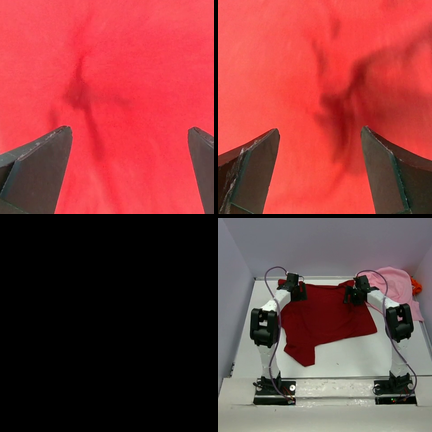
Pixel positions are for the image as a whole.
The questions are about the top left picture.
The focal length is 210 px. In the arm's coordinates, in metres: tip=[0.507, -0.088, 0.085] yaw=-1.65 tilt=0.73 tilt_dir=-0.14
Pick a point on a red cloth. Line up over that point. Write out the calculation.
Red cloth: at (179, 55)
Going straight down, the gripper lands at: (128, 112)
Gap right in the picture ~ 0.052 m
Gap up in the picture ~ 0.056 m
Picture right, in the arm's axes = (cos(yaw), sin(yaw)) = (cos(-1.65), sin(-1.65)) = (-0.079, -0.997)
Picture up, in the arm's axes = (-sin(yaw), cos(yaw)) = (0.997, -0.079)
Move = gap right * picture right + gap up * picture up = 0.052 * (-0.079, -0.997) + 0.056 * (0.997, -0.079) = (0.052, -0.056) m
New position = tip + move = (0.507, -0.088) + (0.052, -0.056) = (0.559, -0.144) m
Length of the move = sqrt(0.052**2 + (-0.056)**2) = 0.076 m
Lined up before the move (within 0.02 m)? 0.076 >= 0.02, so no
